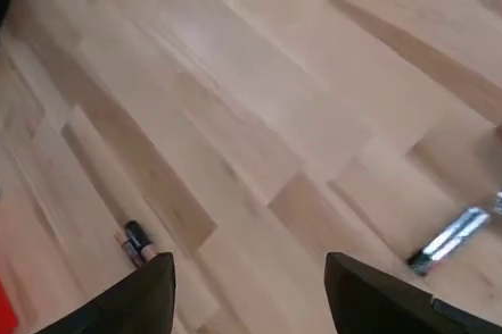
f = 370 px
1. Would the gripper have to move left or right to meet the silver battery @ (472, 219)?
A: right
B: left
A: right
